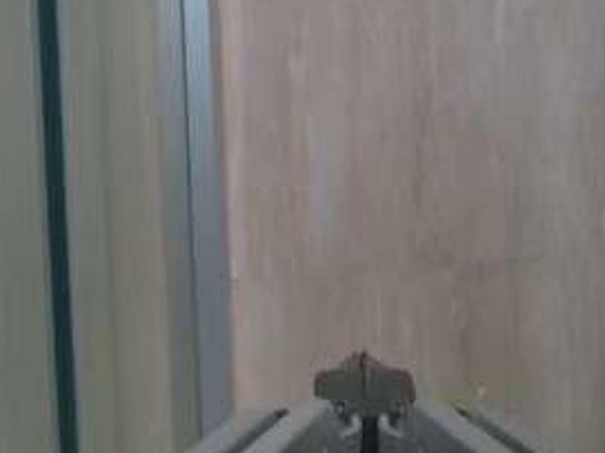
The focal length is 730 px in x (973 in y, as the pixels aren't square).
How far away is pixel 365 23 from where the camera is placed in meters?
0.678

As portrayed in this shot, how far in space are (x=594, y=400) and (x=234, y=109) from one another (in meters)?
0.405

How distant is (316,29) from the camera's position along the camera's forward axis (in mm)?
680

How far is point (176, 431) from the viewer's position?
24.88 inches

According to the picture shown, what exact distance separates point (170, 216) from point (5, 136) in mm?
354

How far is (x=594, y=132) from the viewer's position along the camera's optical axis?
2.232 feet

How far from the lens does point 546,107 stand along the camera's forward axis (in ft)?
2.227

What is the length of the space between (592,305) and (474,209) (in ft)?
0.443

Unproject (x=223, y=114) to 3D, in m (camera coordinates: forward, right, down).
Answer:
(0.687, -0.074, -0.080)

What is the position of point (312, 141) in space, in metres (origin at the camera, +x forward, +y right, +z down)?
(0.683, 0.010, -0.061)

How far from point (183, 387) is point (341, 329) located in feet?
0.493

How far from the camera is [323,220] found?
68.5 centimetres

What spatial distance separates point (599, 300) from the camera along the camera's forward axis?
0.690m

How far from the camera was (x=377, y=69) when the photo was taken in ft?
2.229

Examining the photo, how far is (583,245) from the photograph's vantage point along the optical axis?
0.686m

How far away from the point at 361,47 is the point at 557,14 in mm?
190

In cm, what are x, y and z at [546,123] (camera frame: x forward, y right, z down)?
(68.0, 23.4, -7.4)
